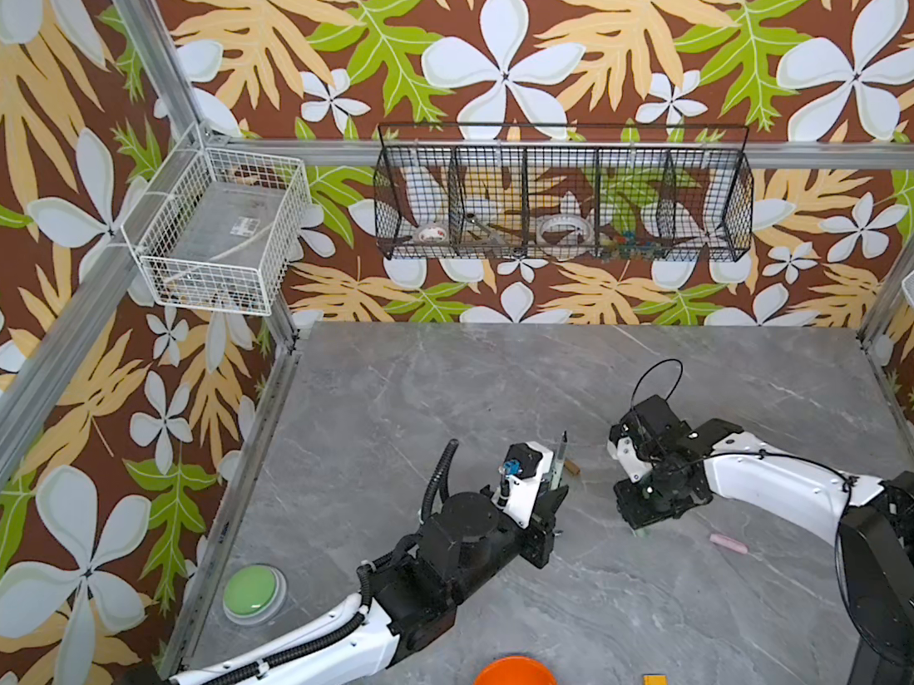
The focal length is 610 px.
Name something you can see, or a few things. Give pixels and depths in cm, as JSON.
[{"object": "aluminium left corner post", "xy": [161, 58], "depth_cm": 82.9}, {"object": "green push button", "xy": [254, 593], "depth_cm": 87.7}, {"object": "black wire basket", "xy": [457, 189], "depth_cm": 98.4}]
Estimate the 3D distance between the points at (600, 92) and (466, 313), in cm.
51.4
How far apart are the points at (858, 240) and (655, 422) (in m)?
0.633
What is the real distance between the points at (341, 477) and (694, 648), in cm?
61.5
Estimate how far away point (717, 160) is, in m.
0.935
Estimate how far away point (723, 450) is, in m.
0.650
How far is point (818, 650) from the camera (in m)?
0.847
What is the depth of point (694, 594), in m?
0.900
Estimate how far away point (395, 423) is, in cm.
110.0
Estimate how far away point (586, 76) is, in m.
0.875
